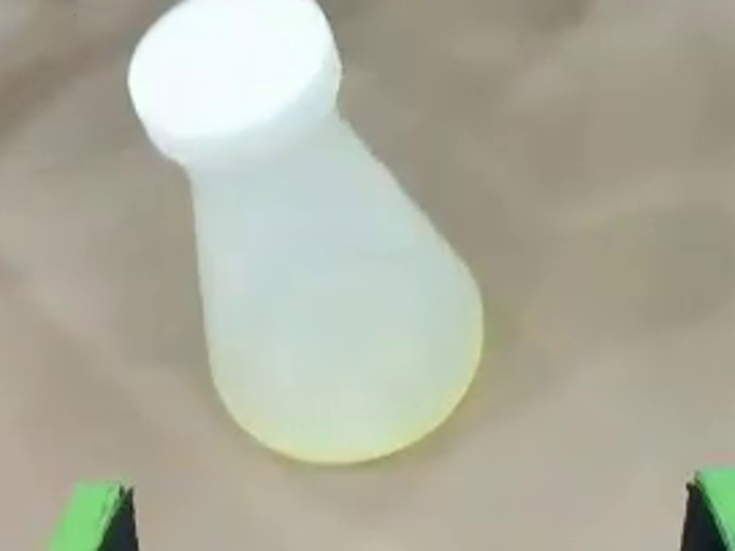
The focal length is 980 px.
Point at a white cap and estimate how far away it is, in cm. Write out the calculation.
Pixel: (237, 71)
Endpoints: (135, 104), (333, 38)
Apparent size = √((333 - 135)² + (104 - 38)²) = 209 px
Actual size ≈ 5.1 cm
Distance from the camera = focal length · actual size / apparent size = 980 · 5.1 / 209 = 23.9 cm
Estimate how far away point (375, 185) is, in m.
0.284
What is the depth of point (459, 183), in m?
0.411
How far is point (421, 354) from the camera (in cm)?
32.3
